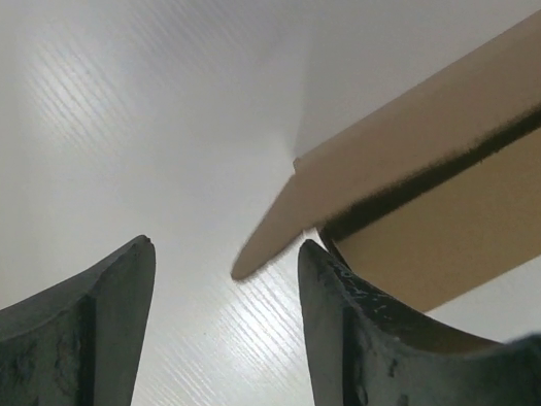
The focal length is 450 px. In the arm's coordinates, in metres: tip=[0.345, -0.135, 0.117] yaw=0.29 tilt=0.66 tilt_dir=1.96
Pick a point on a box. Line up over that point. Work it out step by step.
Box: at (525, 147)
Going straight down, the gripper lands at: (248, 180)
Offset right in the image ~ 0.096 m
Offset up in the image ~ 0.034 m
Image right, in the arm's axes = (cos(yaw), sin(yaw)) = (cos(0.29), sin(0.29)) = (0.958, 0.286)
Image up, in the arm's axes = (-sin(yaw), cos(yaw)) = (-0.286, 0.958)
Move = offset right * image right + offset up * image up = 0.096 * (0.958, 0.286) + 0.034 * (-0.286, 0.958) = (0.082, 0.060) m
Goal = tip + move = (0.345, -0.135) + (0.082, 0.060) = (0.427, -0.075) m
Distance to move = sqrt(0.082**2 + 0.060**2) = 0.102 m
Lined up already (within 0.02 m)? 0.102 >= 0.02, so no
